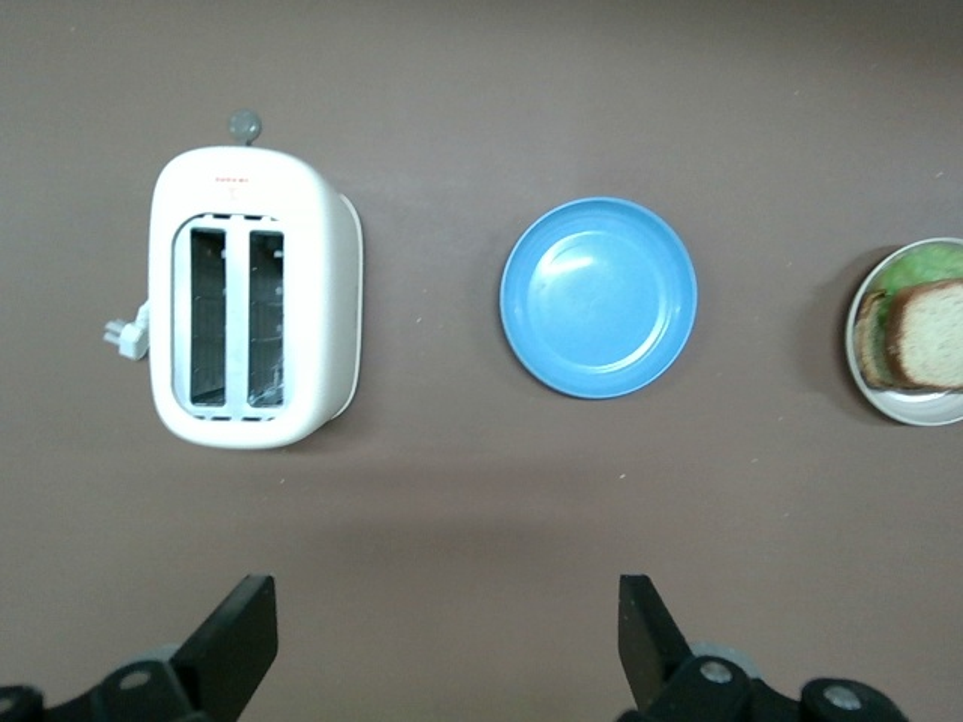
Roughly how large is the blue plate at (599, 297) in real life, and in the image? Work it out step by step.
Physical span ~ 19.9 cm
Edges: (598, 197), (598, 397)
Span in the image = 397 - 197 = 200 px
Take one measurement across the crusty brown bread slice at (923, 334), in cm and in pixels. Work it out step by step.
Physical span ~ 9.9 cm
Edges: (923, 285), (923, 387)
Span in the image = 387 - 285 = 102 px
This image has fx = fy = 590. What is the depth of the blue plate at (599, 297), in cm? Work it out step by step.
Depth = focal length * physical span / span in the image = 590 * 19.9 / 200 = 58.7 cm
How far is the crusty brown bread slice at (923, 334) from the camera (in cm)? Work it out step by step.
Depth = focal length * physical span / span in the image = 590 * 9.9 / 102 = 57.3 cm
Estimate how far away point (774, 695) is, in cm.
10.6
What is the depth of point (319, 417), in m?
0.45
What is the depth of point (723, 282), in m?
0.61
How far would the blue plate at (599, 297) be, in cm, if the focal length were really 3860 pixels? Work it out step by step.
Depth = focal length * physical span / span in the image = 3860 * 19.9 / 200 = 384.1 cm
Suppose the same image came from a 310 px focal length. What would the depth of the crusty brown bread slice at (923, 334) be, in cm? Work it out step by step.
Depth = focal length * physical span / span in the image = 310 * 9.9 / 102 = 30.1 cm
